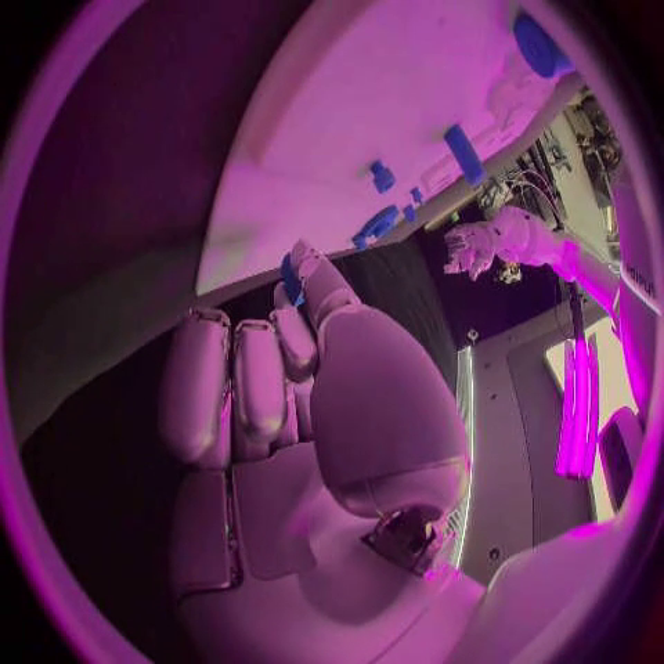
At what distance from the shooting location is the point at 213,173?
63 millimetres

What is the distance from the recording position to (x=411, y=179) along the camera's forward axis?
0.578 ft

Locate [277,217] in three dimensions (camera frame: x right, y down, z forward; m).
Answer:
(-0.034, -0.062, 0.117)

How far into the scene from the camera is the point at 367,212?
0.684ft

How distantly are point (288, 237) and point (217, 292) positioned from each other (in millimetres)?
81

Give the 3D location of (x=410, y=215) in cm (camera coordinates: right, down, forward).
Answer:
(14.5, -16.1, 28.1)

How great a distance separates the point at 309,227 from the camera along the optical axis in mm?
158

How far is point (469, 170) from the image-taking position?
90 millimetres

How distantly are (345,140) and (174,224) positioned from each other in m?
0.088

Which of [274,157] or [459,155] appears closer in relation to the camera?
[274,157]

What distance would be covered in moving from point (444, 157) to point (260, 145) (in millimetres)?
216

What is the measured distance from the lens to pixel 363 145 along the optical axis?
0.248ft

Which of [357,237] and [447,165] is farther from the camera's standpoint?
[357,237]

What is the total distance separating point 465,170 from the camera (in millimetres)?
93

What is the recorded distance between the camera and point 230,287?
0.169 m

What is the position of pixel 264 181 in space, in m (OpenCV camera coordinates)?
(-0.032, -0.062, 0.081)

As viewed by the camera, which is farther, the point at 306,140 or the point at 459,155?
the point at 459,155

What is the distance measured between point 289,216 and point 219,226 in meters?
0.053

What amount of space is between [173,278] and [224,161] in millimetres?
78

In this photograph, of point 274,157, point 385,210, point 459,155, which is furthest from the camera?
point 385,210

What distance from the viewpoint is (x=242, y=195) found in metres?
0.080

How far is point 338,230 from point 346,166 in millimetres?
128

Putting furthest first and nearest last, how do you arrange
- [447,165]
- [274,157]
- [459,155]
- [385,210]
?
[385,210], [447,165], [459,155], [274,157]
